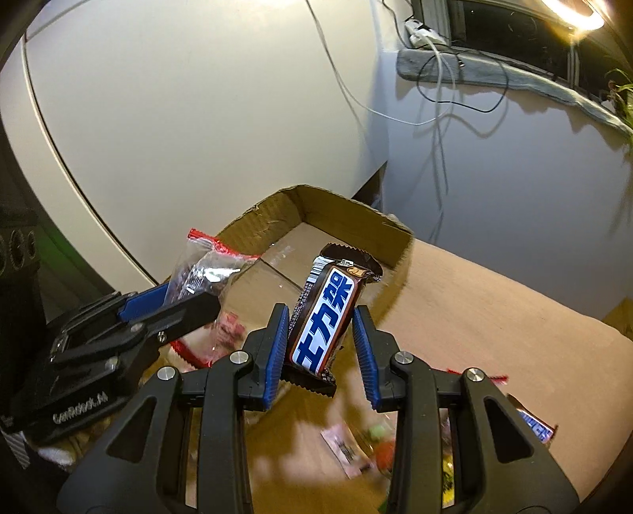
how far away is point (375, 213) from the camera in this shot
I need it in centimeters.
About 22.4 centimeters.
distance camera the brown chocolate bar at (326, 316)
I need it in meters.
Approximately 0.116 meters.
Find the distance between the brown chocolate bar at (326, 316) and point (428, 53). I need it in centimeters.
It comes to 56.8 centimeters.
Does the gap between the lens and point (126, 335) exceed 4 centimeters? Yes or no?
yes
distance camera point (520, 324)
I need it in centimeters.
Its depth is about 17.3 centimeters.
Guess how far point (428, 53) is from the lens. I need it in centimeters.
35.8 centimeters from the camera.
